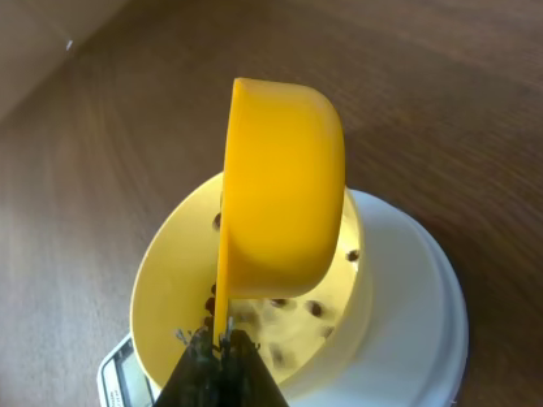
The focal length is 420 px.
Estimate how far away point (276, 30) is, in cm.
45.8
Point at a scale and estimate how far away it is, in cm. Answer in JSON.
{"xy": [391, 393], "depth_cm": 16.9}
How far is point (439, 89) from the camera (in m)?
0.290
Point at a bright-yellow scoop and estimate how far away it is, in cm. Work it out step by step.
Location: (284, 148)
Edge pixels: (221, 207), (341, 215)
Apparent span = √((341 − 221)² + (215 − 207)²) = 120 px
Physical span ≈ 2.9 cm
Distance = focal length × physical span ÷ apparent span = 420 × 2.9 ÷ 120 = 10.2 cm
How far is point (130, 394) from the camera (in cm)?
26.6
